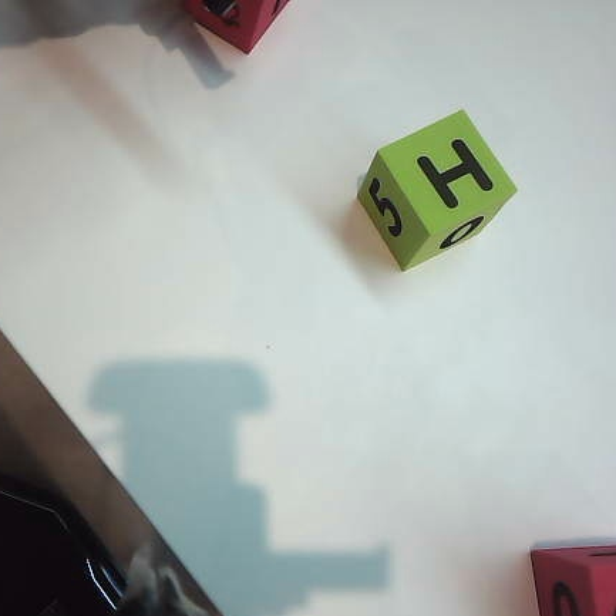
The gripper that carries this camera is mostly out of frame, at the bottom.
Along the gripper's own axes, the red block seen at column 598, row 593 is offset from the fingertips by 6.5 inches to the right, 5.8 inches down and 4.5 inches forward.
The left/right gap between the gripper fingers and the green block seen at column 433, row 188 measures 4.3 inches to the right.
